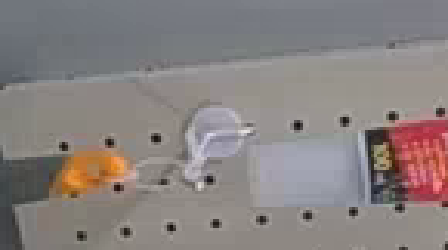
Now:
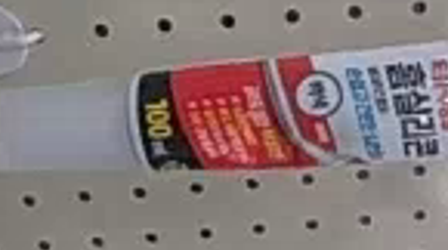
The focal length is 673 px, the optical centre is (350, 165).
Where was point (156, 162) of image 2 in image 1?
[375, 190]
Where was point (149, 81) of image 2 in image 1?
[373, 132]
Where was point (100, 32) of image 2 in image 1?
[296, 126]
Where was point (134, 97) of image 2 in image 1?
[362, 141]
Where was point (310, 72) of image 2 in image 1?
out of view
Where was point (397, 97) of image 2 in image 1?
out of view
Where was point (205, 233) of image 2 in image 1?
out of view
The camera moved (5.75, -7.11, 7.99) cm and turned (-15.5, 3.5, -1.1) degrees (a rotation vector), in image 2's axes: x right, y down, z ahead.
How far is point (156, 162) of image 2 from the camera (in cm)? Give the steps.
Same point in image 1: (375, 190)
Lens distortion: small
With the camera's turn undone = (375, 190) rotated by (15.5, -3.5, 1.1) degrees = (335, 5)
Parallax in x = 335 - 156 = 179 px
Pixels from centre = 335 - 350 = -15 px
Depth = (focal length × move right - pixels from centre × move ahead) / parallax = (673 × 5.75 - (-15) × 7.99) / 179 = (3869.75 - (-119.85)) / 179 = 3989.6 / 179 = 22.3 cm
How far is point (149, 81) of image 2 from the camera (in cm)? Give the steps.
Same point in image 1: (373, 132)
Lens distortion: small
With the camera's turn undone = (373, 132) rotated by (15.5, -3.5, 1.1) degrees = (334, -58)
Parallax in x = 334 - 149 = 185 px
Pixels from centre = 334 - 350 = -16 px
Depth = (focal length × move right - pixels from centre × move ahead) / parallax = (673 × 5.75 - (-16) × 7.99) / 185 = (3869.75 - (-127.84)) / 185 = 3997.59 / 185 = 21.6 cm
